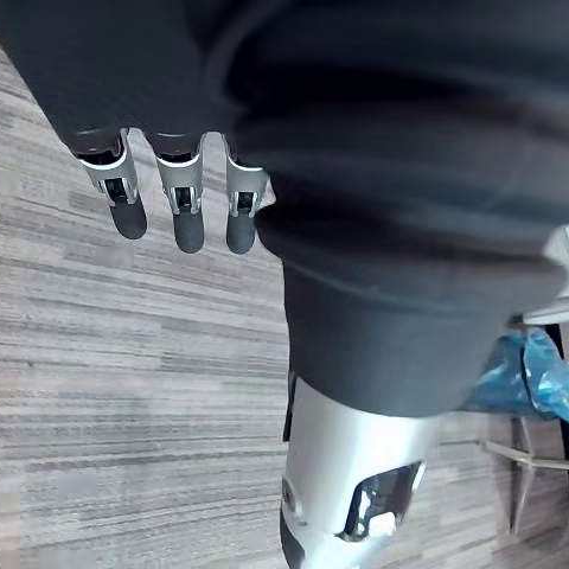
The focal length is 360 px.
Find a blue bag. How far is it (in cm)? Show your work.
Location: (550, 379)
Edge pixels: (542, 417), (555, 343)
Size in the image = sqrt((555 - 542)**2 + (417 - 343)**2) = 75 px
Actual size ~ 19.1 cm
Depth = focal length * actual size / size in the image = 360 * 19.1 / 75 = 91.7 cm
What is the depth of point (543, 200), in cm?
5.4
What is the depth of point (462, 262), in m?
0.056
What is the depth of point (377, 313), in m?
0.062
